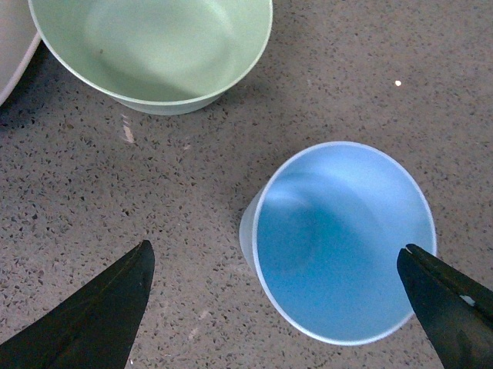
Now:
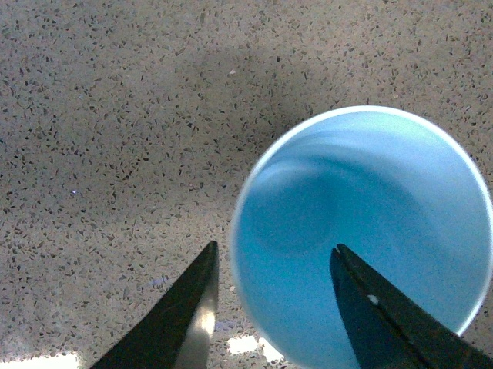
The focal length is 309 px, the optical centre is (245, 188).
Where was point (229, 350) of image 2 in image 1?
out of view
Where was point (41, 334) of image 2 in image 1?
out of view
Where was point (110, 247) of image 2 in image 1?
out of view
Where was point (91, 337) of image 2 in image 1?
out of view
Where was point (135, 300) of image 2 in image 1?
out of view
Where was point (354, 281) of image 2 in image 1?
on the gripper
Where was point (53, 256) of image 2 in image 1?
out of view
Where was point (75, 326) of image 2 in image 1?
out of view
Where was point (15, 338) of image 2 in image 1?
out of view
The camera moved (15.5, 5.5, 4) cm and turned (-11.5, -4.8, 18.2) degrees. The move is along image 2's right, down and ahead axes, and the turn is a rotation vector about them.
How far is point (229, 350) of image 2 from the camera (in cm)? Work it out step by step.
In image 1: out of view, so can't triangulate
Depth ≈ 16.6 cm
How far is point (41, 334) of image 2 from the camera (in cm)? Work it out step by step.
In image 1: out of view, so can't triangulate
Depth ≈ 15.7 cm
